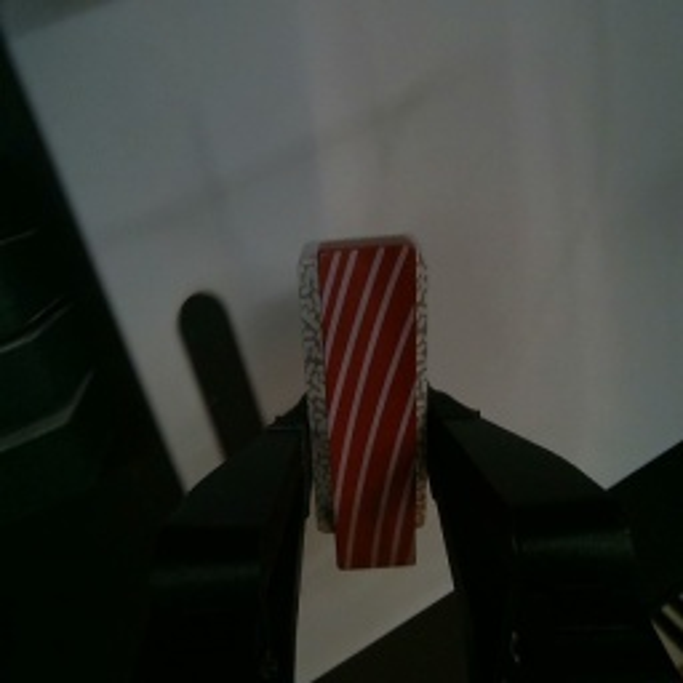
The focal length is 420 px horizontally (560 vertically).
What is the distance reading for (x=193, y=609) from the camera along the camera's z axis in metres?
0.070

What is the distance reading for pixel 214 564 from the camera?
70mm

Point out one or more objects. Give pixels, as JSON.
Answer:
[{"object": "sushi", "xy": [369, 398]}]

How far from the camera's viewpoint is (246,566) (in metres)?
0.070

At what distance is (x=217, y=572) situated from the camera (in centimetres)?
7.0

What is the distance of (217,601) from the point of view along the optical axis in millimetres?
70
